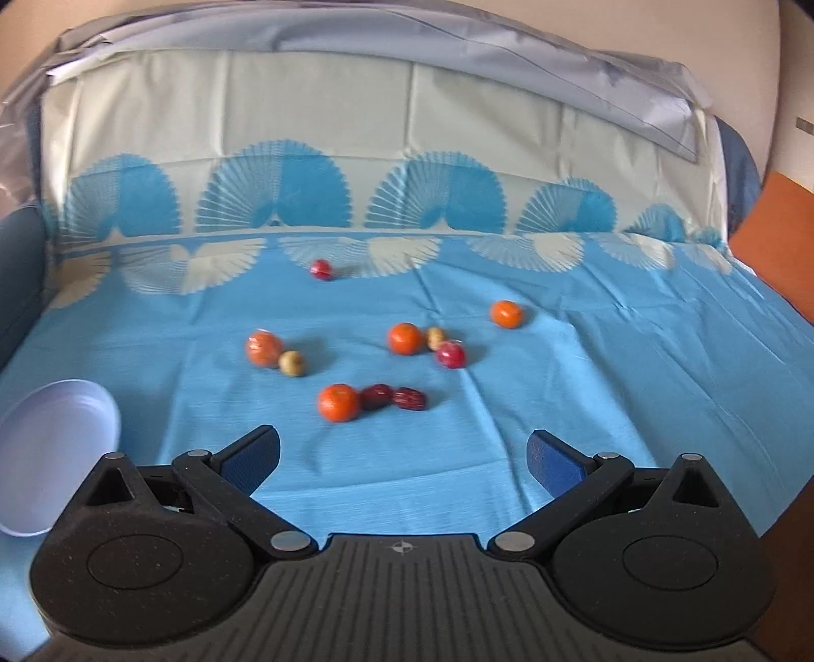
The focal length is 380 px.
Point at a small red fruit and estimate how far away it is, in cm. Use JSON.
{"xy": [451, 355], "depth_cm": 40.6}
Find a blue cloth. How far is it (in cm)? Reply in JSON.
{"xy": [651, 364], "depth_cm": 43.4}
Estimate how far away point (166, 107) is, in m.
0.457
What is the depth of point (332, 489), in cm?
28.4
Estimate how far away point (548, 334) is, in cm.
46.2
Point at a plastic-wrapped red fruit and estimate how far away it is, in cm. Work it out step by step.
Position in the image: (408, 398)
Opposite edges: (392, 395), (426, 402)
Apparent size = √((426 - 392)² + (402 - 395)²) = 35 px
True size ≈ 3.2 cm
Depth = focal length × true size / apparent size = 380 × 3.2 / 35 = 34.7 cm
